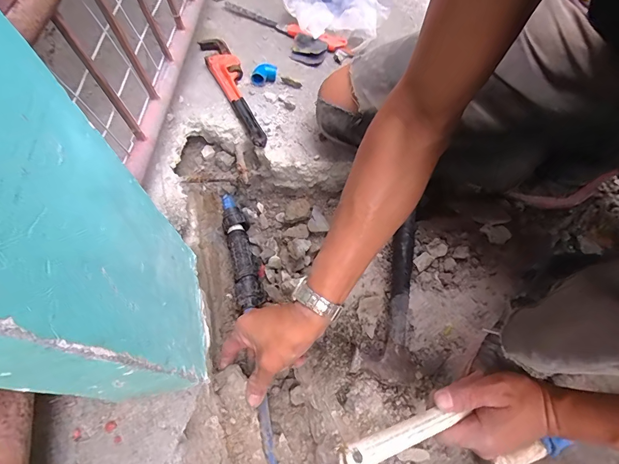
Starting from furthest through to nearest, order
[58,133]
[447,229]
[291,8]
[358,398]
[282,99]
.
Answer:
[291,8], [282,99], [447,229], [358,398], [58,133]

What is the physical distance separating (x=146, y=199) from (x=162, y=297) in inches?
3.70

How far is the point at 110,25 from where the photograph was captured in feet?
1.356

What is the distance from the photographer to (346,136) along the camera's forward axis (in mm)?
543

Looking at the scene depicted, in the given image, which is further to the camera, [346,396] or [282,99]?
[282,99]

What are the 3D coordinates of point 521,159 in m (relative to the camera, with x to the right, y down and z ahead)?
(0.325, -0.110, 0.555)

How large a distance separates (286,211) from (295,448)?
357mm

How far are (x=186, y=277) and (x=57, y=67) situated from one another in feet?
1.432

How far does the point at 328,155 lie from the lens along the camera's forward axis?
1.997 ft

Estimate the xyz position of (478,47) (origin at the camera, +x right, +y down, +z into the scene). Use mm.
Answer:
(131, -142, 280)

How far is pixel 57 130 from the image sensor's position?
224mm

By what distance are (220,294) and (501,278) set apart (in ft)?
1.419

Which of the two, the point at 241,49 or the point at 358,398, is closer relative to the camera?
the point at 358,398

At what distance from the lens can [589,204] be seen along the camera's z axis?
2.013ft

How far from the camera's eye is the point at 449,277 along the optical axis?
1.771 ft

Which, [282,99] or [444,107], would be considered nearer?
[444,107]

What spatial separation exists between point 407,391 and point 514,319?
173mm

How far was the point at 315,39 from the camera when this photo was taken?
0.706 metres

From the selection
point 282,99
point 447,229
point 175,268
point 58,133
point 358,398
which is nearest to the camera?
point 58,133

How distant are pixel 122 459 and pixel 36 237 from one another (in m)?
0.240

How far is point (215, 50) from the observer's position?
2.223 feet

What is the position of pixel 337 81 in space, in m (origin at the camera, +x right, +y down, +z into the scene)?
(0.043, -0.226, 0.545)

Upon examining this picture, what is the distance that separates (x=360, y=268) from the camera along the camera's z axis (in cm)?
40.8
